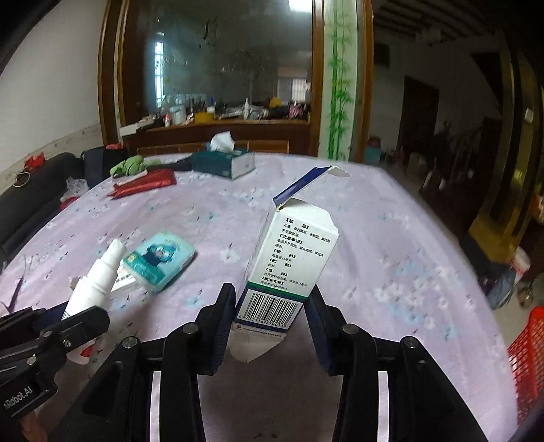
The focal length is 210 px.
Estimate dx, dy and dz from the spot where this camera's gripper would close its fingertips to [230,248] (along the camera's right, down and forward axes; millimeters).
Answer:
(-48, -19, 130)

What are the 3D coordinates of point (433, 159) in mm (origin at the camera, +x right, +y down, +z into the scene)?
(2344, -1053, 2118)

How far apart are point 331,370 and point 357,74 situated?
1243 millimetres

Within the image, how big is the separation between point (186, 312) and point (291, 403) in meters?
0.123

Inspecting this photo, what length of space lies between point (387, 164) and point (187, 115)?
3849 mm

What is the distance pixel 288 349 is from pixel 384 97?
4796 millimetres

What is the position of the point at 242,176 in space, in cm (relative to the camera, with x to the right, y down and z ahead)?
(-5.8, -13.3, 47.0)

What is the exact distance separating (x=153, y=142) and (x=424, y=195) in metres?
3.267

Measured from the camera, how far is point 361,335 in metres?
0.069

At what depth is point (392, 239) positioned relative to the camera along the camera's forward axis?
0.277m

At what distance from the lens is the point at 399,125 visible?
3.372 meters

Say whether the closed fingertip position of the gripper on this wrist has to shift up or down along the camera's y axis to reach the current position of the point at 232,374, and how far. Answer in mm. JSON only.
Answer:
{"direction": "down", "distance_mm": 71}

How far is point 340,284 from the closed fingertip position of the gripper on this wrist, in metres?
0.113

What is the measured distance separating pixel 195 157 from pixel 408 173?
3.667 m

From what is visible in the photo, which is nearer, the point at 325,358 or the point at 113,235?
the point at 325,358

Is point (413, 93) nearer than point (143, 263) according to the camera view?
No

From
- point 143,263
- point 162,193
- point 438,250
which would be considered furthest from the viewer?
point 162,193

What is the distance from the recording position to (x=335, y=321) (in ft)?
0.270

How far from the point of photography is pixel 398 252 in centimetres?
25.2

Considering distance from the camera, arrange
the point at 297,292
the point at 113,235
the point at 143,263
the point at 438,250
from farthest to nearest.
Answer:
the point at 113,235 > the point at 438,250 > the point at 143,263 > the point at 297,292

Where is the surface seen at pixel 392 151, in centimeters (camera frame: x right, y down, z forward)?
(258.6, -172.7, 354.1)

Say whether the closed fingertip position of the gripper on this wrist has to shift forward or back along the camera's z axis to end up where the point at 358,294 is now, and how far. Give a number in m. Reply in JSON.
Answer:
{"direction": "forward", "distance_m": 0.068}

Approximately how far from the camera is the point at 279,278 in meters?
0.100

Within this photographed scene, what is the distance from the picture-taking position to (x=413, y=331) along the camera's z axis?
0.496 ft

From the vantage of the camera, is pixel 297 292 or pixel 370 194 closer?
pixel 297 292

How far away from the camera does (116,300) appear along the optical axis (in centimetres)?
17.8

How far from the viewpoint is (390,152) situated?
352.4cm
